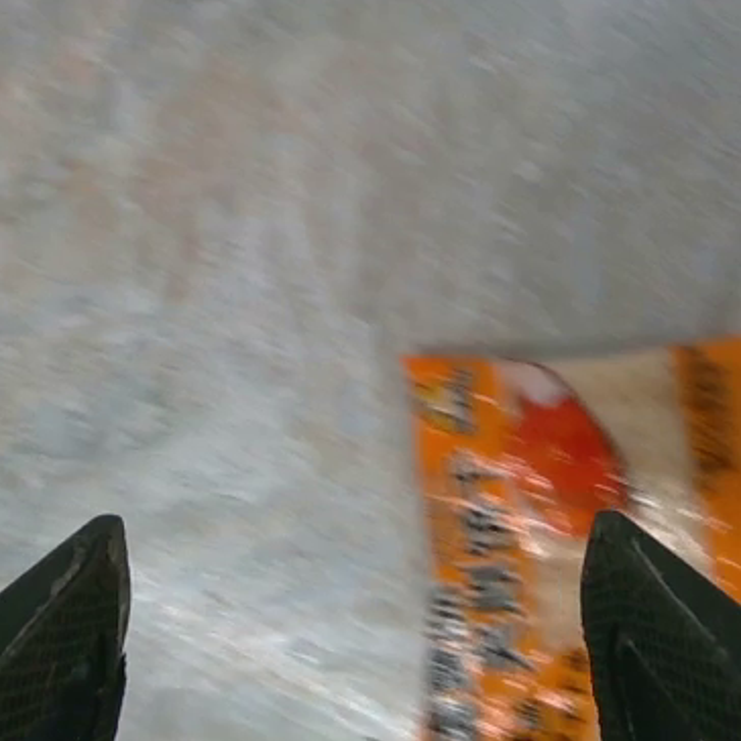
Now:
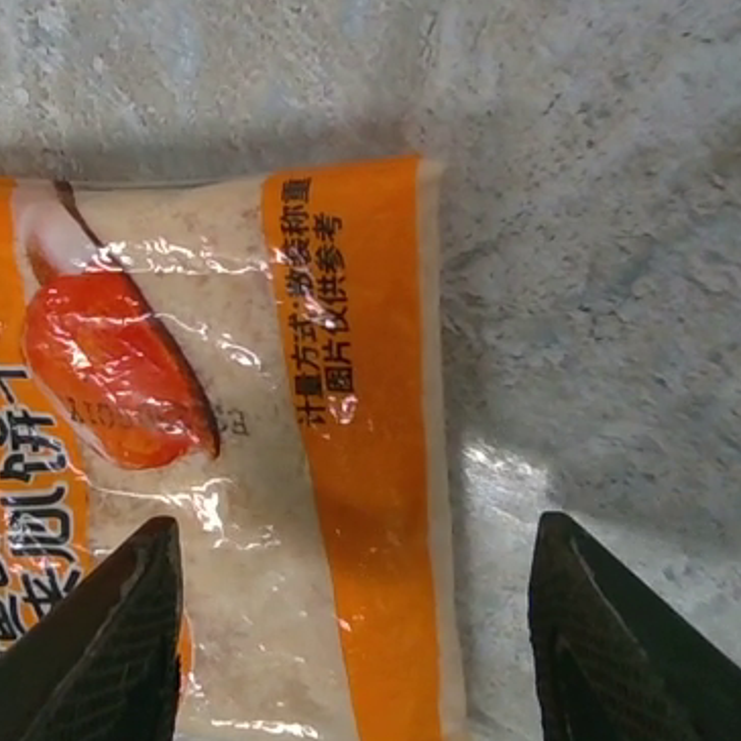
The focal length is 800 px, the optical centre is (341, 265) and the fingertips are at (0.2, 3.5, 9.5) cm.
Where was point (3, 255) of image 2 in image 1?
[489, 399]
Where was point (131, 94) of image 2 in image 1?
[551, 312]
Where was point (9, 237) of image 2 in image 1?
[492, 388]
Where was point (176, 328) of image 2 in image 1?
[616, 432]
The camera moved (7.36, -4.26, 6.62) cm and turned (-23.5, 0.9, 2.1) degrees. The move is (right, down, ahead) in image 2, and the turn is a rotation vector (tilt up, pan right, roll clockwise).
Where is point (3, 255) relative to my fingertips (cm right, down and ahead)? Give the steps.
In image 1: (489, 399)
Lens distortion: small
With the camera's turn undone = (489, 399) rotated by (23.5, -0.9, -2.1) degrees = (477, 60)
Disparity in x = 477 − 3 = 474 px
Pixels from centre = 477 − 341 = 136 px
Depth = (focal length × move right − pixels from centre × move ahead) ÷ disparity = (800 × 7.36 − 136 × 6.62) ÷ 474 = (5888 − 900.32) ÷ 474 = 4987.68 ÷ 474 = 10.5 cm
Right of the camera = (x − centre x) × depth ÷ focal length = (3 − 341) × 10.5 ÷ 800 = -4.4 cm
Down from the camera = (y − centre y) × depth ÷ focal length = (255 − 265) × 10.5 ÷ 800 = -0.1 cm
From the fingertips = (right, down, depth) − fingertips = (-4.4, -0.1, 10.5) − (0.2, 3.5, 9.5) = (-4.6, -3.6, 1.0) cm
Between the fingers? no
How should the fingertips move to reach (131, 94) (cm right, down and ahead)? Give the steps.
In image 1: (551, 312)
Lens distortion: small
With the camera's turn undone = (551, 312) rotated by (23.5, -0.9, -2.1) degrees = (546, -36)
Disparity in x = 546 − 131 = 415 px
Pixels from centre = 546 − 341 = 205 px
Depth = (focal length × move right − pixels from centre × move ahead) ÷ disparity = (800 × 7.36 − 205 × 6.62) ÷ 415 = (5888 − 1357.1) ÷ 415 = 4530.9 ÷ 415 = 10.9 cm
Right of the camera = (x − centre x) × depth ÷ focal length = (131 − 341) × 10.9 ÷ 800 = -2.9 cm
Down from the camera = (y − centre y) × depth ÷ focal length = (94 − 265) × 10.9 ÷ 800 = -2.3 cm
From the fingertips = (right, down, depth) − fingertips = (-2.9, -2.3, 10.9) − (0.2, 3.5, 9.5) = (-3.1, -5.8, 1.4) cm
Between the fingers? no
